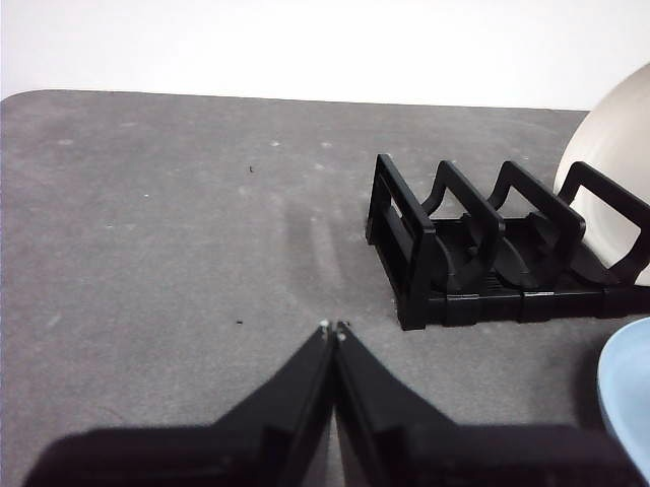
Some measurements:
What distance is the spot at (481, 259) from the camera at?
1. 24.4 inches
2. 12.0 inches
2
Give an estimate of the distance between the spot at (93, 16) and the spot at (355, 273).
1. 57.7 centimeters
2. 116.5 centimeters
1
